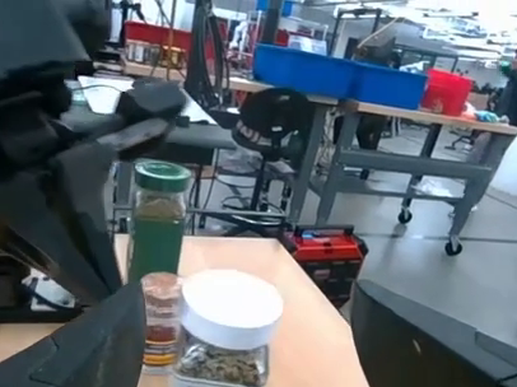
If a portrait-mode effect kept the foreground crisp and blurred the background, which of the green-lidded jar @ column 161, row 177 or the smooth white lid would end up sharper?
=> the smooth white lid
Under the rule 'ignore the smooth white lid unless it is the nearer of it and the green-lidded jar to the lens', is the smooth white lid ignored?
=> no
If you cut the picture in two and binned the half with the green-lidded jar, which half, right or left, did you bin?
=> left
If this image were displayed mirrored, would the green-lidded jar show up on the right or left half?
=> right
